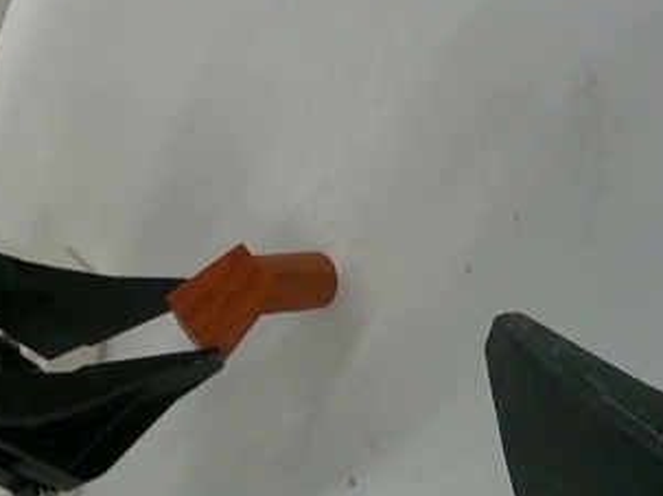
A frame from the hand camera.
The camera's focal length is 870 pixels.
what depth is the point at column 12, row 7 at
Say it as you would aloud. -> Sixty-eight centimetres
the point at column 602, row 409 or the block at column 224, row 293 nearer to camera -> The point at column 602, row 409
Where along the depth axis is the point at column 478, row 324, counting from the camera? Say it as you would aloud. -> Thirty-seven centimetres
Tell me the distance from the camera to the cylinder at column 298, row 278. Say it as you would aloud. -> Forty-one centimetres
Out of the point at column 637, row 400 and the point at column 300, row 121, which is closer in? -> The point at column 637, row 400
